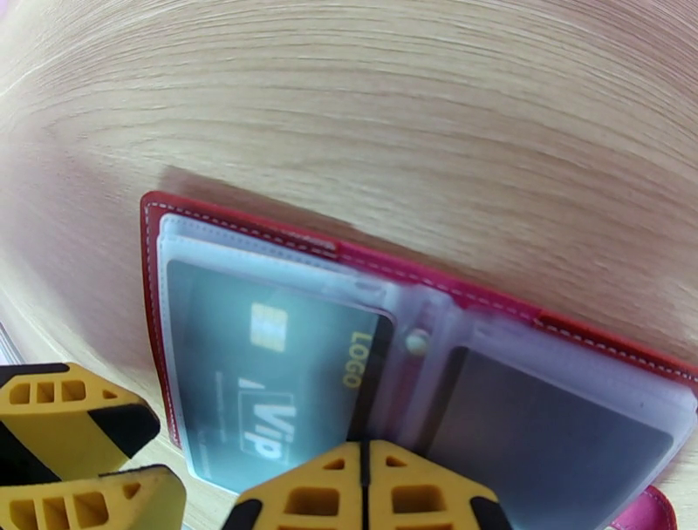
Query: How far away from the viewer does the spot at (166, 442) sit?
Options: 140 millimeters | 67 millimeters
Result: 140 millimeters
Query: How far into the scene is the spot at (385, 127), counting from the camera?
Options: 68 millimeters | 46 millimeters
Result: 68 millimeters
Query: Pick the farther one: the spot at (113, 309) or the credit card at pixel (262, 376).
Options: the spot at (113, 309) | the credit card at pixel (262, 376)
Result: the spot at (113, 309)
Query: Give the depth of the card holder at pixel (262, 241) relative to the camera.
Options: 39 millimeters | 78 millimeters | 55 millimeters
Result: 78 millimeters
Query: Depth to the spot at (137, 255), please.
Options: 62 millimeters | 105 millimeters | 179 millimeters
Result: 105 millimeters
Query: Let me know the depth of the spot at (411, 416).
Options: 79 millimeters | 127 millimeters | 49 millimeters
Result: 79 millimeters
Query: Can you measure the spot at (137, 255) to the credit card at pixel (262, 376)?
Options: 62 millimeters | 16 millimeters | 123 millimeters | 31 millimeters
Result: 62 millimeters
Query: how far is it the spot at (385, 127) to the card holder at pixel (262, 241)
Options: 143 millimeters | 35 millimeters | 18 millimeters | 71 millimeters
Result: 35 millimeters
